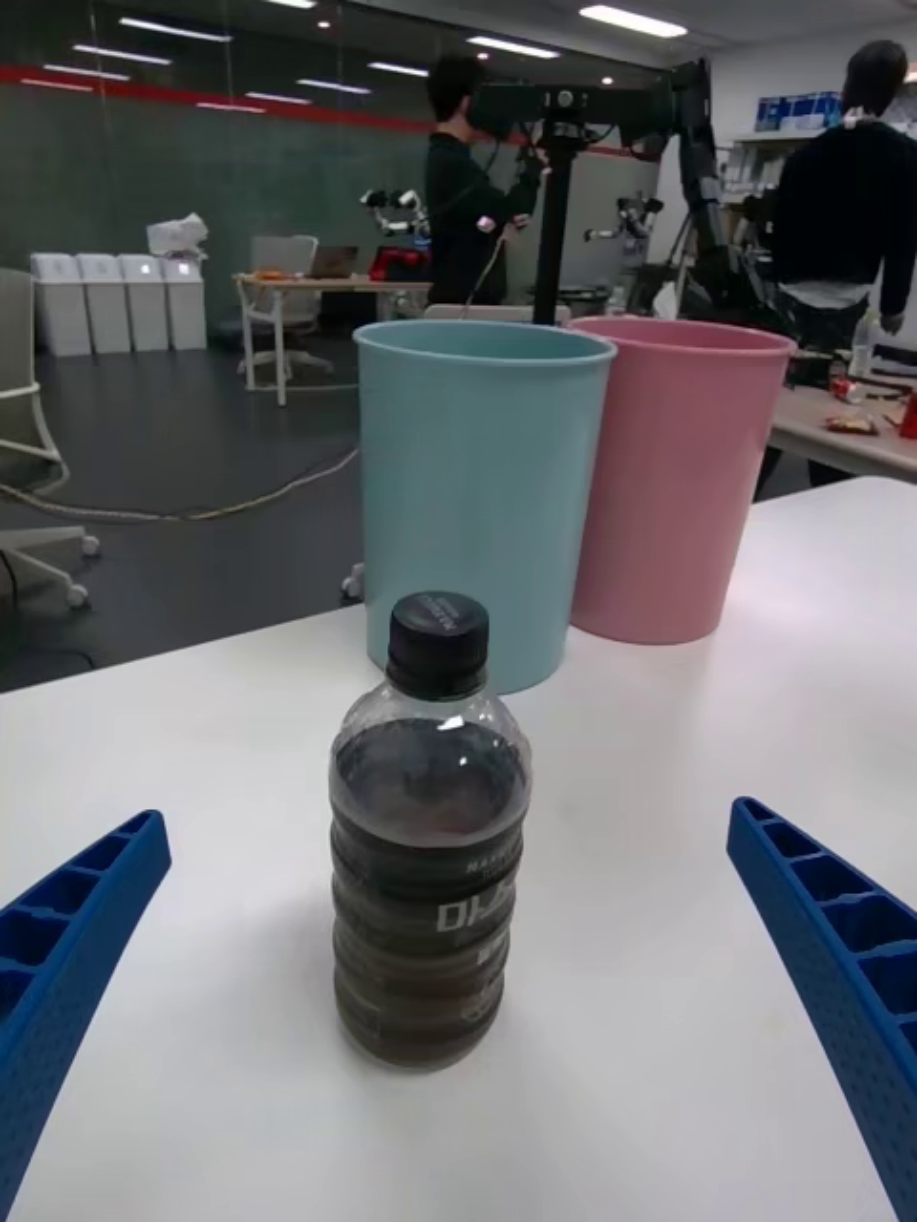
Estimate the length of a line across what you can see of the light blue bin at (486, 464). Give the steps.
True size ≈ 14.4 cm
Edges: (363, 481), (583, 520)
Apparent size = √((583 - 363)² + (520 - 481)²) = 223 px
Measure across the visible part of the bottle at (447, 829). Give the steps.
True size ≈ 6.1 cm
Edges: (333, 829), (520, 829)
Apparent size = 520 - 333 = 187 px
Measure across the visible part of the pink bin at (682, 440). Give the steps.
True size ≈ 26.2 cm
Edges: (680, 643), (685, 322)
Apparent size = √((685 - 680)² + (643 - 322)²) = 321 px
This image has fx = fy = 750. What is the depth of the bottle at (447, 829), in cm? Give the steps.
Distance = focal length × true size / apparent size = 750 × 6.1 / 187 = 24.5 cm
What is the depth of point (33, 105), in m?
5.35
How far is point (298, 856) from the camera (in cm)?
37.4
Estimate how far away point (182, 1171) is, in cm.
24.6
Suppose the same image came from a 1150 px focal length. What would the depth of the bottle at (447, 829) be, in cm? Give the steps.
Distance = focal length × true size / apparent size = 1150 × 6.1 / 187 = 37.5 cm
